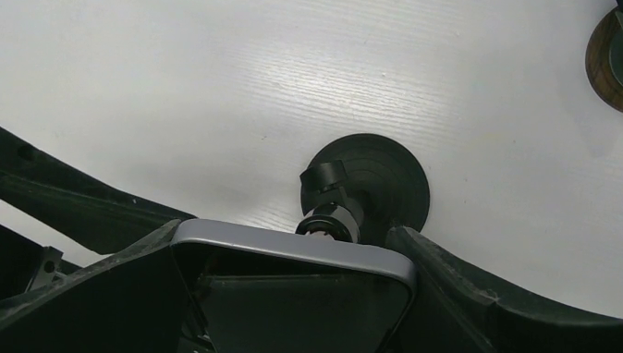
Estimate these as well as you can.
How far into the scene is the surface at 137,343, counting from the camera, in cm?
It's roughly 9.1 cm from the lens.
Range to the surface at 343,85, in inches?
About 14.2 in from the camera.
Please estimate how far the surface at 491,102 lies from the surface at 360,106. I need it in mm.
I'd say 108 mm.
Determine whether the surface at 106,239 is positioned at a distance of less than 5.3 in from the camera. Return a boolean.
False
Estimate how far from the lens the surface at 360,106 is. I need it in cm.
That's 35.9 cm.
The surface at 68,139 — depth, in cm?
It's about 43.0 cm away.
